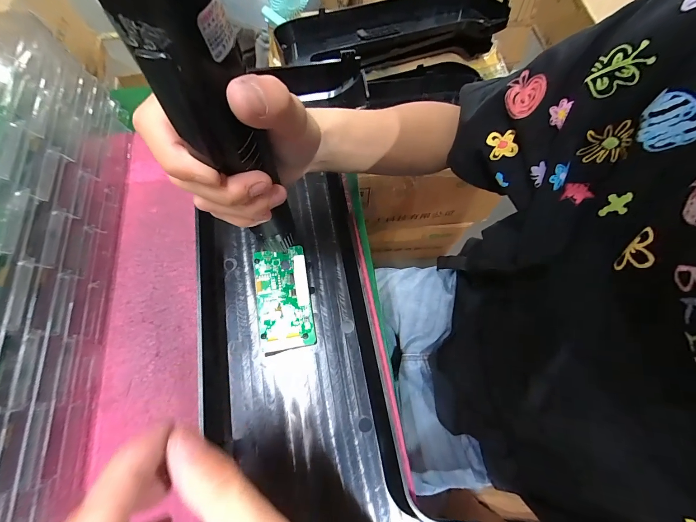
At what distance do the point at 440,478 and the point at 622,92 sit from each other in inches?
19.34

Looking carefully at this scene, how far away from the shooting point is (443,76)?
2.302 ft

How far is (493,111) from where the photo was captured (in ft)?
0.941

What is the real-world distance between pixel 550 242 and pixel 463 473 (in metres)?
0.342

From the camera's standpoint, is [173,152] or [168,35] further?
[173,152]

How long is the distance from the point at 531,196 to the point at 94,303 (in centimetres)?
42.9

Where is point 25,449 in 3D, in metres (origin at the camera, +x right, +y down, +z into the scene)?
(-0.220, 0.129, 0.214)

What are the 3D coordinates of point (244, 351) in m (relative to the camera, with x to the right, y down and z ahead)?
(-0.092, 0.080, 0.278)

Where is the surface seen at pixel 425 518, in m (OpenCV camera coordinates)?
(0.055, 0.183, 0.222)

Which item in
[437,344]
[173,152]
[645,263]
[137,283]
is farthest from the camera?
[437,344]

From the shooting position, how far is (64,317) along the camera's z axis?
0.252m

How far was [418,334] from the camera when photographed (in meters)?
0.485

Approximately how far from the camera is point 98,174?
1.001 ft

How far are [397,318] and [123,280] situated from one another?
1.186 ft

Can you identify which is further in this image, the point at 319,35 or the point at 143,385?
the point at 319,35

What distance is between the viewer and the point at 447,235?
37.42 inches

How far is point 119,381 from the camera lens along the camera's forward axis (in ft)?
0.882

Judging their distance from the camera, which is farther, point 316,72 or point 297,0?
point 297,0

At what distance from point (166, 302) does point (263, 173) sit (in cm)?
19.6

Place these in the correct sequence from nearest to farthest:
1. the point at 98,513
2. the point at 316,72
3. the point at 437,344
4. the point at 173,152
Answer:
the point at 98,513 < the point at 173,152 < the point at 316,72 < the point at 437,344

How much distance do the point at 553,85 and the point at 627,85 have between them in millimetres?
49

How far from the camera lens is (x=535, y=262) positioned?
1.086ft

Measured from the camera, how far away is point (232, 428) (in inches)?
10.02
